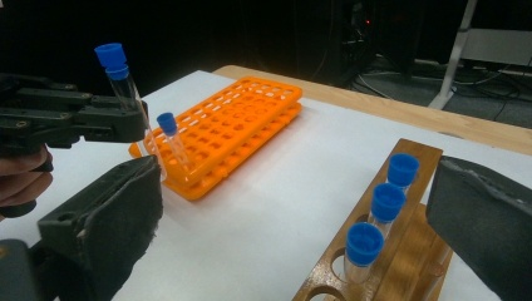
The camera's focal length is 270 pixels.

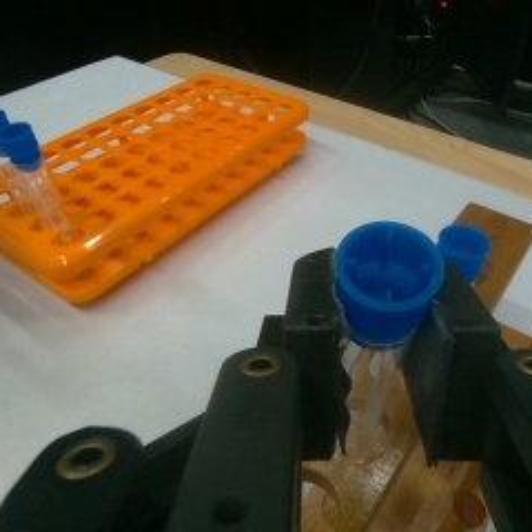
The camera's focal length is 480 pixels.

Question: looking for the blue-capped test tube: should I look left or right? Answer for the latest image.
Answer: Left

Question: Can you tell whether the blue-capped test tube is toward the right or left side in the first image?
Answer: Left

